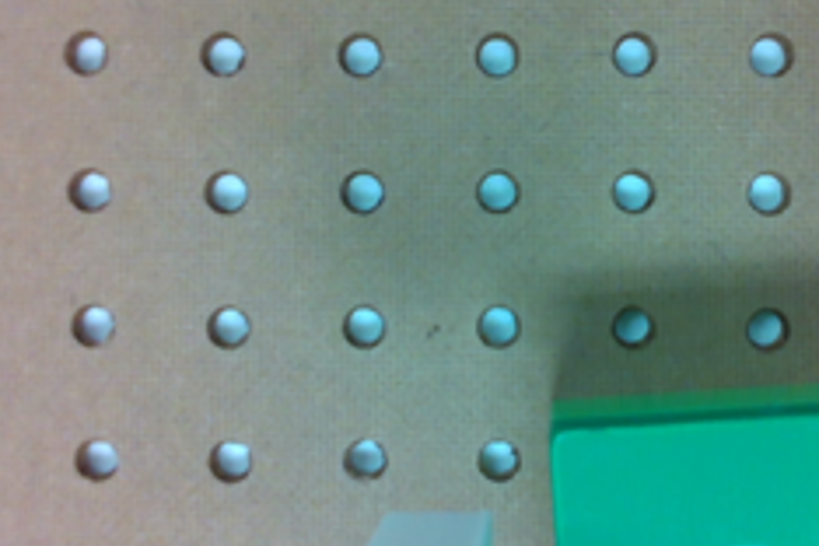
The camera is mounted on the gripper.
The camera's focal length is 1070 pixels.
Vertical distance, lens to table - 20 centimetres.
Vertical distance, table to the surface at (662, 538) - 3 centimetres.
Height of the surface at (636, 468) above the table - 3 centimetres.
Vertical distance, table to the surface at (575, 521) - 3 centimetres.
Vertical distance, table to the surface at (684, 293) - 0 centimetres.
